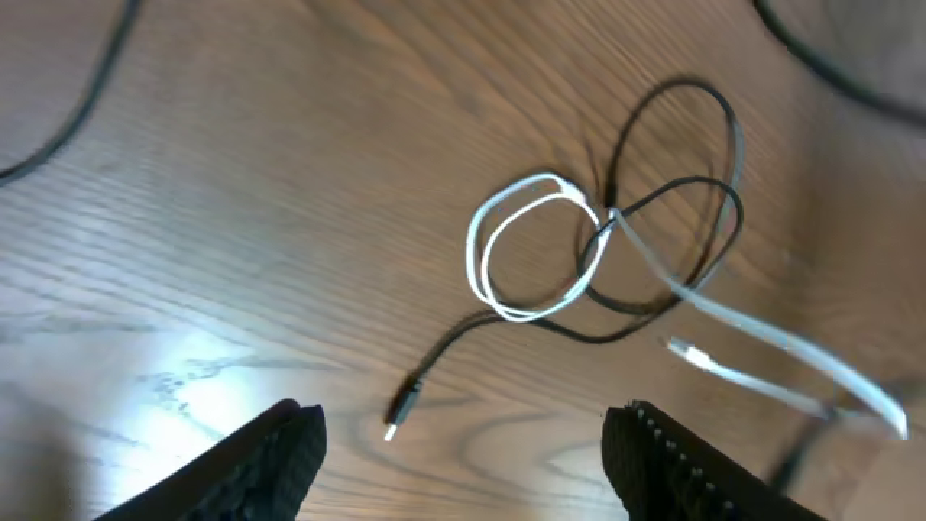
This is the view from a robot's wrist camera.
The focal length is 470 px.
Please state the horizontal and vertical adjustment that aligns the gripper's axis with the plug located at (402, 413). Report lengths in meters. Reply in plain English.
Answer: The sideways and vertical offset from the gripper's axis to the plug located at (402, 413) is 0.045m left and 0.171m down.
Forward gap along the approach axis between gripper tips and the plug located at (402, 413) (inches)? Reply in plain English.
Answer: In the gripper's forward direction, the gap from the tips to the plug located at (402, 413) measures 7.1in.
